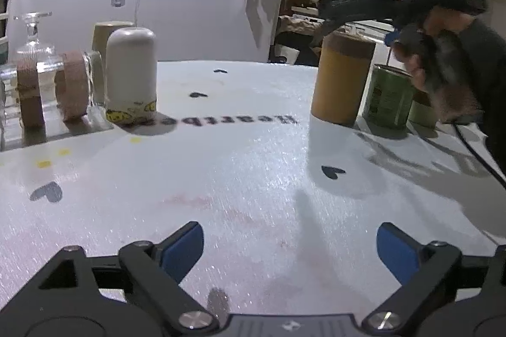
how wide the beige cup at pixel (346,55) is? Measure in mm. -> Around 68 mm across.
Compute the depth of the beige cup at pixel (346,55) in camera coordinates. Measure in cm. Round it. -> I'd say 40 cm.
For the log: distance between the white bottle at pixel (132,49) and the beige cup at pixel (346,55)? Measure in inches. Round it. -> The distance is about 10 in.
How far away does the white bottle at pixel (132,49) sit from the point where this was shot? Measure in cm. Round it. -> The depth is 30 cm.
